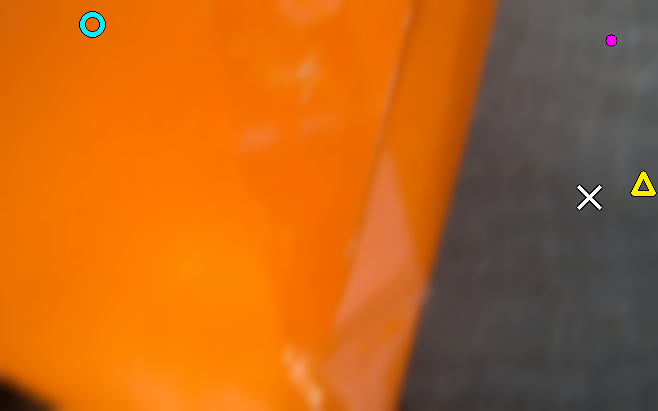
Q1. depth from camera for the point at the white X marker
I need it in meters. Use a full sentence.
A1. The distance from the camera to the point at the white X marker comes out to 0.123 m.

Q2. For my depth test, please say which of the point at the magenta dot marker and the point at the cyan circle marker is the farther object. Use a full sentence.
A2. Seen from the camera, of the point at the magenta dot marker and the point at the cyan circle marker the further one is the point at the magenta dot marker.

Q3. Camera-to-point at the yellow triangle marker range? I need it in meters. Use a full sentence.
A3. The point at the yellow triangle marker has a depth from the camera of 0.120 m.

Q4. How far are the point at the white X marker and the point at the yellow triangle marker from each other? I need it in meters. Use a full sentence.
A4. A string stretched from the point at the white X marker to the point at the yellow triangle marker would measure 0.015 m.

